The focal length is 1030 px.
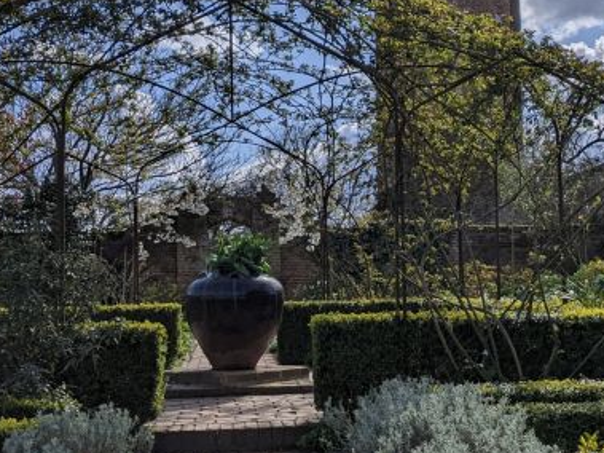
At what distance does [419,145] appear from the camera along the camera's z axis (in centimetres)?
875

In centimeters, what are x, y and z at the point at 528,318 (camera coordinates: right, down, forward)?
(174, 70, 789)

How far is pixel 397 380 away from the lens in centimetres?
654

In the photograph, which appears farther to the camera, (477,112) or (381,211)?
(381,211)

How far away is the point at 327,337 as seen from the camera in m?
7.77

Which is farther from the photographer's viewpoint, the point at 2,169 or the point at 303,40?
the point at 2,169

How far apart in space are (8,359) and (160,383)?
1325 millimetres

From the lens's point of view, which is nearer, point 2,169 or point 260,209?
point 2,169

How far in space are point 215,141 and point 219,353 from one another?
8.83 feet

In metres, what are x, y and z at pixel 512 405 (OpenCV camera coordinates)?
(1.16, 0.98, 5.67)

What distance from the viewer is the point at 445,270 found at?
27.6 feet

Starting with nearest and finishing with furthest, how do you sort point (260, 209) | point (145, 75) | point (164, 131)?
point (145, 75) < point (164, 131) < point (260, 209)

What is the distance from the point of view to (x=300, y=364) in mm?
11669

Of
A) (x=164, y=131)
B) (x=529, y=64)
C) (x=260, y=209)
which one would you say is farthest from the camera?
(x=260, y=209)

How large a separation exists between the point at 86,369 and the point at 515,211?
433 inches

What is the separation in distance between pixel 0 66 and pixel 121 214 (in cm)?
496

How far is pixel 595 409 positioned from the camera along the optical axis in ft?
18.3

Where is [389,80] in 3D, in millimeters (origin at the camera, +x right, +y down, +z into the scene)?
(690, -1148, 8026)

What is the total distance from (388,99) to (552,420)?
138 inches

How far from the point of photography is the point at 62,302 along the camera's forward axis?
7583mm

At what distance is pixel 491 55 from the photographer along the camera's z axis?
745 centimetres

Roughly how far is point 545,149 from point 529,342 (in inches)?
66.1

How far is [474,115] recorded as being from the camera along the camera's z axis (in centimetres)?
810
